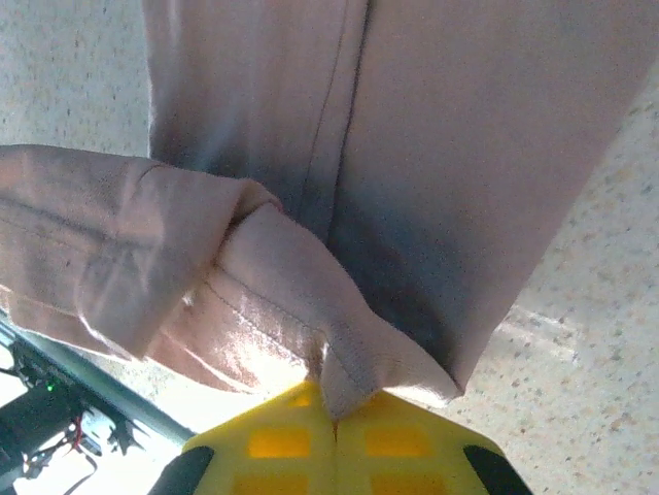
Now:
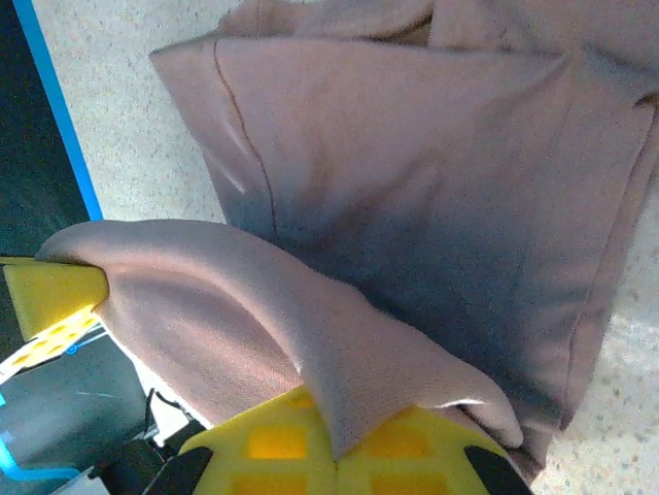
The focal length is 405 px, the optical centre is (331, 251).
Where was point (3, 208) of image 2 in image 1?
out of view
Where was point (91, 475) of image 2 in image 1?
out of view
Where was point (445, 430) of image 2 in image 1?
on the gripper
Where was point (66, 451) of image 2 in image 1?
out of view
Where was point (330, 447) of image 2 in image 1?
on the gripper
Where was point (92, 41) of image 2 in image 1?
out of view
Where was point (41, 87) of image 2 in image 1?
out of view
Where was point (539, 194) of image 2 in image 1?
[467, 57]
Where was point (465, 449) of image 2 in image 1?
on the gripper
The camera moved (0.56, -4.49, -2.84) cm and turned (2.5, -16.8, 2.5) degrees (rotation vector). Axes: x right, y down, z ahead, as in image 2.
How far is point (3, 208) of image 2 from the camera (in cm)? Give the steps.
In image 1: out of view, so can't triangulate
Depth ≈ 57.0 cm
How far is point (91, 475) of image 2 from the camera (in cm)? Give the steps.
In image 1: out of view, so can't triangulate
Depth ≈ 45.1 cm
